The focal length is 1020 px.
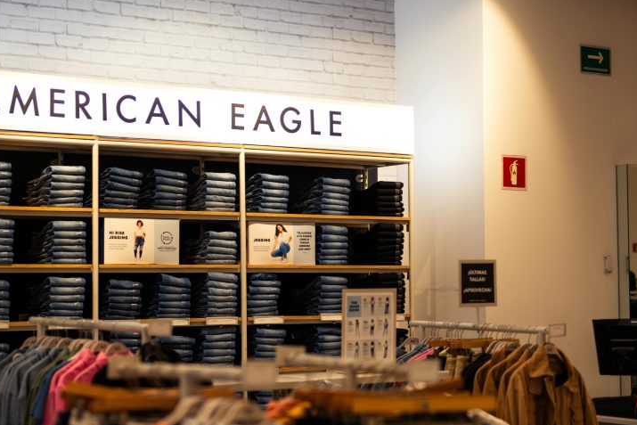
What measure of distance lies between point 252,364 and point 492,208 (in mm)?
4577

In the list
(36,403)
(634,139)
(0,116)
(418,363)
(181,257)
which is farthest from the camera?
(634,139)

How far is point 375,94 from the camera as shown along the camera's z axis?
779 centimetres

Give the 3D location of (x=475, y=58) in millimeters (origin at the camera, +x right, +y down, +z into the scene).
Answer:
(1089, -1072, 7172)

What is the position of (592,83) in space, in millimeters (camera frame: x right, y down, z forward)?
(2011, -951, 7629)

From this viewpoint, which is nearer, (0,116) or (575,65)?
(0,116)

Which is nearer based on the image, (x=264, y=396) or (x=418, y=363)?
(x=418, y=363)

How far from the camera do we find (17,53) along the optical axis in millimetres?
6385

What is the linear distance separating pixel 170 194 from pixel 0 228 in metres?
1.07

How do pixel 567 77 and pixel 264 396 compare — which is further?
pixel 567 77

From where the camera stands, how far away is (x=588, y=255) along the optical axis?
7526 mm

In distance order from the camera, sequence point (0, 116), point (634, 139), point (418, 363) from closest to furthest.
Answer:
point (418, 363)
point (0, 116)
point (634, 139)

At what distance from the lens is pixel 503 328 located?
495 centimetres

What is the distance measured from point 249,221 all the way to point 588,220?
2.65 meters

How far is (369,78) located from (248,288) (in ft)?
7.09

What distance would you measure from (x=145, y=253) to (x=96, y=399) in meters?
3.23

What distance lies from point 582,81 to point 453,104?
1021 millimetres

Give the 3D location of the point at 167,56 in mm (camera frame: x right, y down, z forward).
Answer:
(-1024, -1061, 6931)

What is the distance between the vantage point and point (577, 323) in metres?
7.43

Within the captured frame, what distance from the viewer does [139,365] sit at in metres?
2.94

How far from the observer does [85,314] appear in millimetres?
5954

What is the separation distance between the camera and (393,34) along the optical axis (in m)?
7.92

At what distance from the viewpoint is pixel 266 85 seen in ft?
24.0
